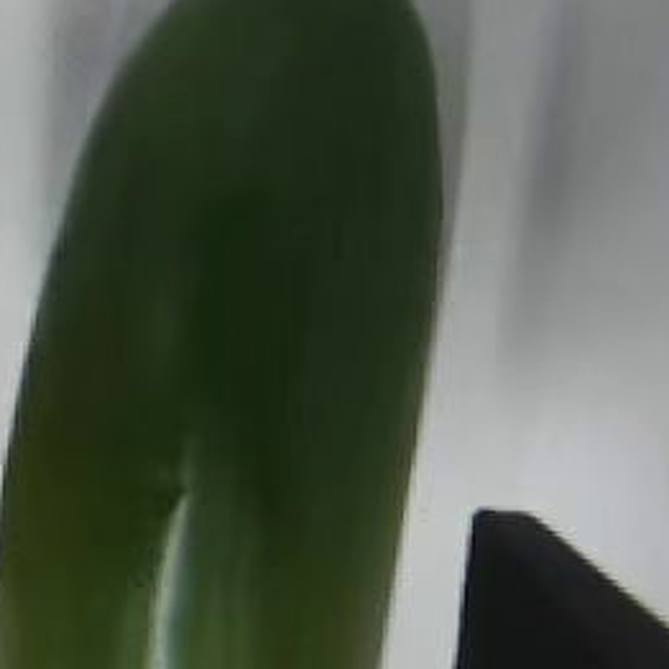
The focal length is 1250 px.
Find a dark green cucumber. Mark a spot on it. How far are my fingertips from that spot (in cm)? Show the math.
Where the fingertips would meet: at (162, 599), depth ~ 12.1 cm
Dark green cucumber: at (223, 384), depth ~ 12.3 cm
Ahead = object depth - fingertip depth = 12.3 - 12.1 = 0.2 cm
Right of the fingertips ~ 0.6 cm
Down from the fingertips ~ -2.1 cm
Total distance = sqrt(ahead**2 + right**2 + down**2) = sqrt(0.2**2 + 0.6**2 + (-2.1)**2) = 2.2 cm
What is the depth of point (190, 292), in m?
0.122
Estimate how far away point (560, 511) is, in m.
0.157
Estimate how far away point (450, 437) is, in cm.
15.8
